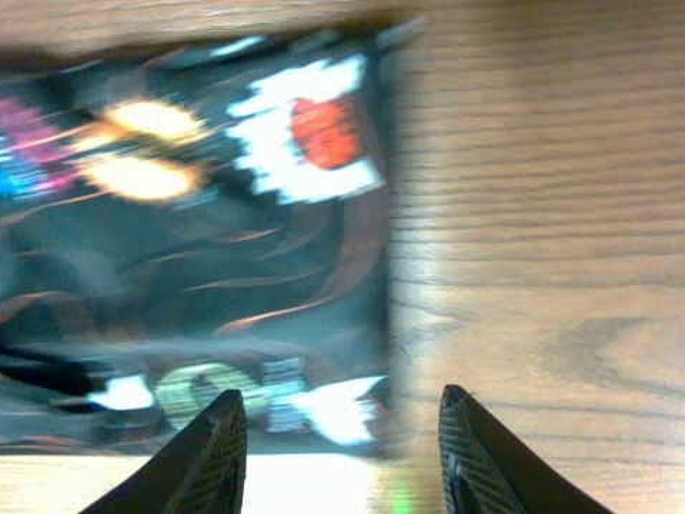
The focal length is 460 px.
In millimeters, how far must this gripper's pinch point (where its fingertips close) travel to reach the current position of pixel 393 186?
101

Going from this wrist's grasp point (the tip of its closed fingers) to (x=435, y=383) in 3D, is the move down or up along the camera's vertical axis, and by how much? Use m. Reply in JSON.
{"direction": "down", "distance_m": 0.025}

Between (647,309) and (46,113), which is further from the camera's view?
(647,309)

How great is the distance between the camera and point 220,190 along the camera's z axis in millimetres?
177

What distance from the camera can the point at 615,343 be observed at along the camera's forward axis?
0.204 metres

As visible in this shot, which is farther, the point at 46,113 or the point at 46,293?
the point at 46,293

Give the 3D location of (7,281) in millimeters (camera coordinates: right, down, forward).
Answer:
(-148, 11, 203)

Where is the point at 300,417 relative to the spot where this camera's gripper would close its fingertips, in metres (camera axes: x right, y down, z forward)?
(-0.021, 0.047, 0.140)

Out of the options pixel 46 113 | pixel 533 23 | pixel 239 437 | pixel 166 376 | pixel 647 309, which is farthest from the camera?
pixel 166 376

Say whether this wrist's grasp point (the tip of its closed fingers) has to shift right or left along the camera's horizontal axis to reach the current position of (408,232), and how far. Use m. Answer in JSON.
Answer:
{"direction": "right", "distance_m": 0.027}

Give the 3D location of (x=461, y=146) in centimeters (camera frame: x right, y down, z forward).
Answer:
(4.2, -3.9, 16.5)

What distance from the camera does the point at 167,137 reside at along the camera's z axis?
16.8 cm

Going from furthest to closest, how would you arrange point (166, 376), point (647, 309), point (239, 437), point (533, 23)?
1. point (166, 376)
2. point (647, 309)
3. point (533, 23)
4. point (239, 437)

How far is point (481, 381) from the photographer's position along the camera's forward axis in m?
0.218

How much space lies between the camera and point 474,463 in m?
0.073

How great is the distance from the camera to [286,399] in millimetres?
229

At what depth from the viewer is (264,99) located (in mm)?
160

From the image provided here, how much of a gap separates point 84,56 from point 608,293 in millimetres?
218

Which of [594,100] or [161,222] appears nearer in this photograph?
[594,100]

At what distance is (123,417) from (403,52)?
22.2 centimetres

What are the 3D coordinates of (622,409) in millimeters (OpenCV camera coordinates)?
(135, 73, 223)

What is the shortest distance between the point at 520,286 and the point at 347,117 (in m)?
0.099

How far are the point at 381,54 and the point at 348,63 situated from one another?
0.011 metres

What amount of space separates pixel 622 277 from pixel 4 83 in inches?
9.64

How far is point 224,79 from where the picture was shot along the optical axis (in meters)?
0.157

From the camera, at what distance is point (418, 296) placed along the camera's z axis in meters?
0.196
